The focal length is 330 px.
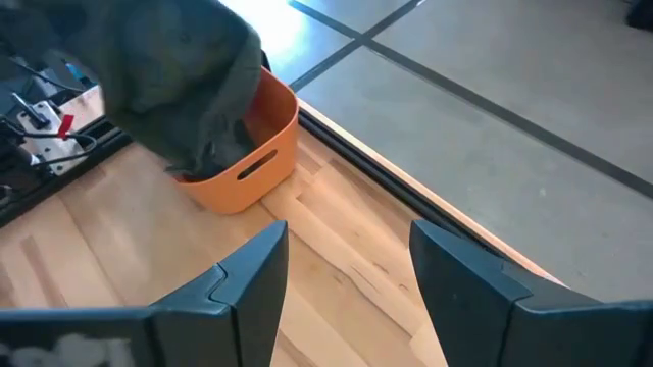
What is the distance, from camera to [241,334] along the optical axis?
6.0 cm

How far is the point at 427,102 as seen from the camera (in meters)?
1.84

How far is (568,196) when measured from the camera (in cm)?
145.7

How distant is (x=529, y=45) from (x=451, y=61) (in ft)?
1.62

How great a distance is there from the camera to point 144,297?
424 mm

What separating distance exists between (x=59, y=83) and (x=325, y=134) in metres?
0.53

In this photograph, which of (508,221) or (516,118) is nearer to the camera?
(508,221)

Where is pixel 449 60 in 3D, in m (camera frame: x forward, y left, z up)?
(2.014, -0.761, 0.749)

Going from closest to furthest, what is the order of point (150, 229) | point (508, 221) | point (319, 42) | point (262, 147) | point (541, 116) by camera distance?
point (262, 147) < point (150, 229) < point (508, 221) < point (541, 116) < point (319, 42)

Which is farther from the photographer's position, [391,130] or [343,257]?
[391,130]

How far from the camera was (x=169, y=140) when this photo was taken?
0.45m

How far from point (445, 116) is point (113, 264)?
1685 millimetres

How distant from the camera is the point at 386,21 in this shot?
2283 millimetres

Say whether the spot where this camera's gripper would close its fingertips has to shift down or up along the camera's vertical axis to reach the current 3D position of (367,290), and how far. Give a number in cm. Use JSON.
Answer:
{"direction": "down", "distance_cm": 11.4}

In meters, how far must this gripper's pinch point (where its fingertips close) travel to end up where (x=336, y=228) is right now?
0.35

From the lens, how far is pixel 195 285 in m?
0.06

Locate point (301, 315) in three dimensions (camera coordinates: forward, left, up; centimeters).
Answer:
(40.0, 2.8, -16.0)

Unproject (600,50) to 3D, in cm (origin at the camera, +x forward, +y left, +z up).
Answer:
(190.9, -160.5, 77.3)

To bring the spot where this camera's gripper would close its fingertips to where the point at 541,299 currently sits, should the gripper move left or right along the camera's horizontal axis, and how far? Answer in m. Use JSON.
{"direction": "right", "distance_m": 0.029}

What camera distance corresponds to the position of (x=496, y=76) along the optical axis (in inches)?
74.73

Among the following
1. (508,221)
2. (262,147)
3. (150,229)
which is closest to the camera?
(262,147)

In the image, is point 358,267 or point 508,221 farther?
point 508,221

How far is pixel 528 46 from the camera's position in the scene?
6.583 ft

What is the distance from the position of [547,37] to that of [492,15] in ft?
1.25

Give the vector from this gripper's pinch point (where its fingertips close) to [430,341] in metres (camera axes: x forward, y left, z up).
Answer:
(0.266, -0.109, -0.161)

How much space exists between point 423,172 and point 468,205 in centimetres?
25.1

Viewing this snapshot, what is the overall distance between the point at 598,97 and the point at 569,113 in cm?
20.3
